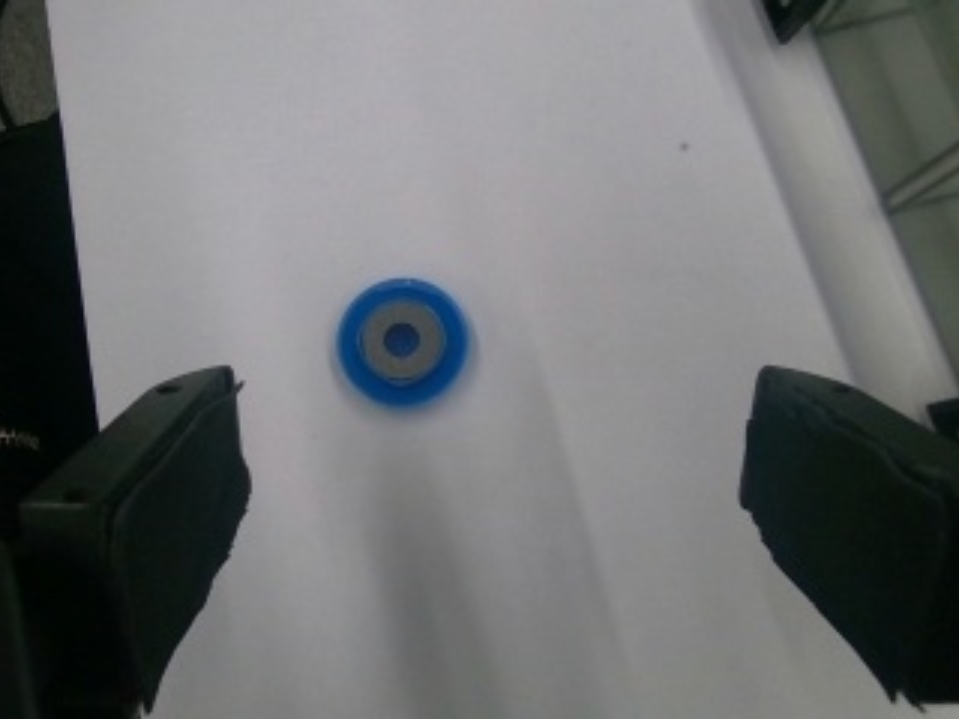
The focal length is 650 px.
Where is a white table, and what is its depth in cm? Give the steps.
Pixel: (579, 181)
Edges: (91, 359), (939, 359)
Span in pixels = 939 − 91 = 848 px
Physical span ≈ 19.6 cm
Distance = focal length × physical span / span in pixels = 650 × 19.6 / 848 = 15.0 cm
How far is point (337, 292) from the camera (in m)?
0.156
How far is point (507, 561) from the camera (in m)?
0.142
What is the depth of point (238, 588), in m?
0.144
